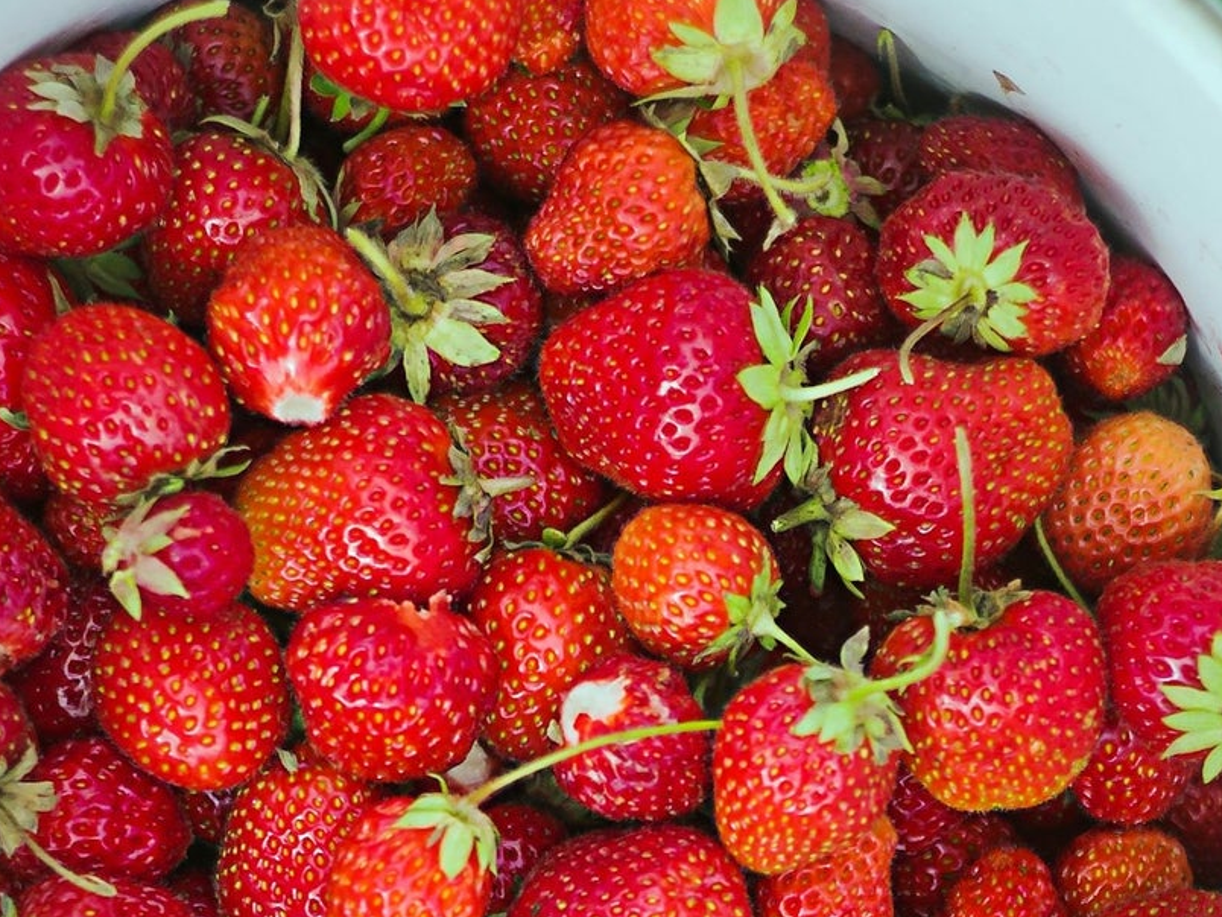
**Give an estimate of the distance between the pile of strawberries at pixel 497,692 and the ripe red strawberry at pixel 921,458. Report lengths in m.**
0.066 metres

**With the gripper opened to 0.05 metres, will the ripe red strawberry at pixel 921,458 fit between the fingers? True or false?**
True

